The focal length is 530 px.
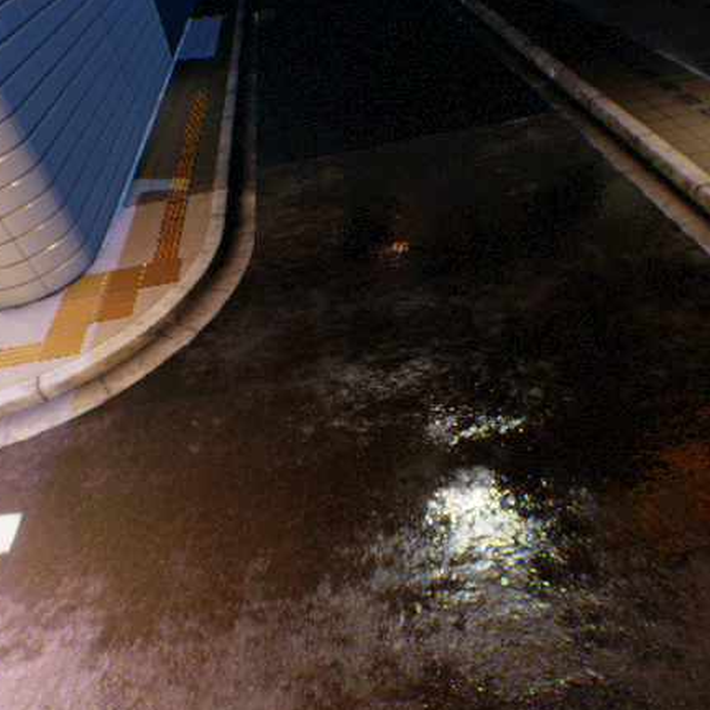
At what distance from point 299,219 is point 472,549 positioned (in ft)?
16.3

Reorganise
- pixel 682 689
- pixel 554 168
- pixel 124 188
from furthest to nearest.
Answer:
1. pixel 124 188
2. pixel 554 168
3. pixel 682 689

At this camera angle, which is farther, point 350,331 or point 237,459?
point 350,331

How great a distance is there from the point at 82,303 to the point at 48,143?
1.92 m

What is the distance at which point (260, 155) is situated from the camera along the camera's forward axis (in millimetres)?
8797

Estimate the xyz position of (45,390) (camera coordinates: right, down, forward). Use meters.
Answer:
(-3.22, 0.36, 5.24)

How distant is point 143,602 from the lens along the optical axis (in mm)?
3867

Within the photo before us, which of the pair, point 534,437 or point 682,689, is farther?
point 534,437

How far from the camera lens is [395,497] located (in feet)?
13.9

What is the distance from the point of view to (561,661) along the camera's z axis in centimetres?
340

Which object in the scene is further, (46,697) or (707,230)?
(707,230)

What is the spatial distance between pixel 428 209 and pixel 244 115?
519 centimetres

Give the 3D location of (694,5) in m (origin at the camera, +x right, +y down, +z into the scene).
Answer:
(6.47, -6.73, 10.37)

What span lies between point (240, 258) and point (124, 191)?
290 centimetres

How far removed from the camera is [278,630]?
366cm

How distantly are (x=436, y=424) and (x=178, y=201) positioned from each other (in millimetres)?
5308

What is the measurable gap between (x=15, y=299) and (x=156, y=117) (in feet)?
18.8

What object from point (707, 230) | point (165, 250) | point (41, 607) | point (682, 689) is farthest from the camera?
point (165, 250)

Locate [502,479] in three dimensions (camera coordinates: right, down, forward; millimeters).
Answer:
(1135, 964, 4269)

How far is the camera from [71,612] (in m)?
3.87

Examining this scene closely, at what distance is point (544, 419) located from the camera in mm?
4600

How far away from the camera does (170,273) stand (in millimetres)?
6334

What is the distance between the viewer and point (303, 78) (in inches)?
439
